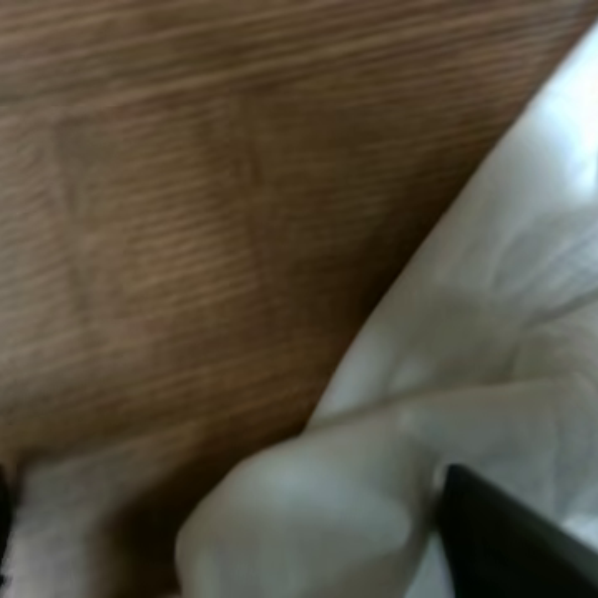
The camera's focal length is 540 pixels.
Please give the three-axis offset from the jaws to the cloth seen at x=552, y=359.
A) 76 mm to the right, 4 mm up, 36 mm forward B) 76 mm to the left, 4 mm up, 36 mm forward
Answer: A
